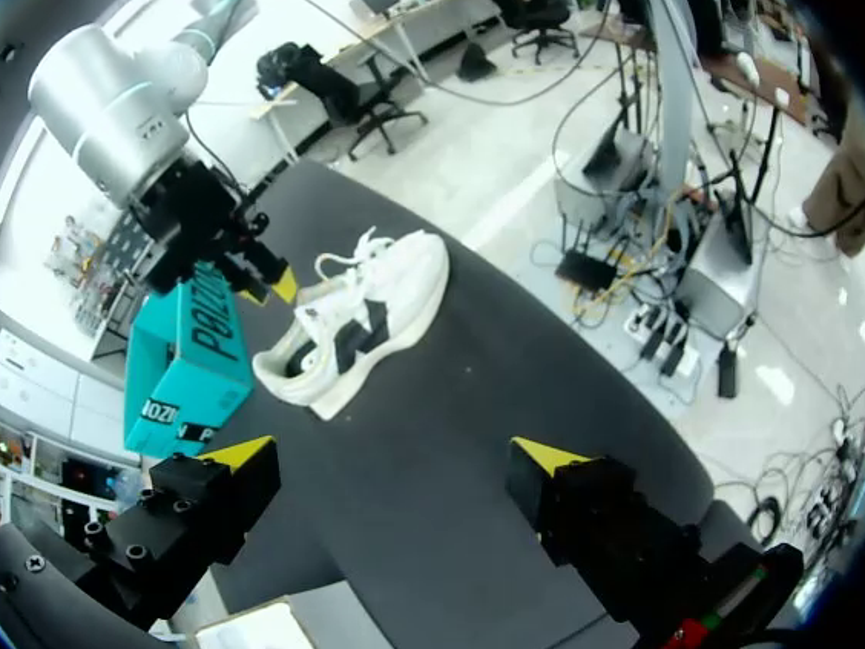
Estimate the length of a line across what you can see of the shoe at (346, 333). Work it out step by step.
Real size ≈ 26.0 cm
Edge pixels: (301, 405), (411, 233)
Size in the image = √((411 − 301)² + (405 − 233)²) = 204 px
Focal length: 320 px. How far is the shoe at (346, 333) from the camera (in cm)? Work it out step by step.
Distance from the camera = focal length × real size / size in the image = 320 × 26.0 / 204 = 40.8 cm
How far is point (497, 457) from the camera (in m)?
0.297
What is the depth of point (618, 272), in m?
0.886
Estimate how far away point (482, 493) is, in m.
0.287
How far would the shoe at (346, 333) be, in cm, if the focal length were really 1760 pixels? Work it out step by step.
Distance from the camera = focal length × real size / size in the image = 1760 × 26.0 / 204 = 224.3 cm
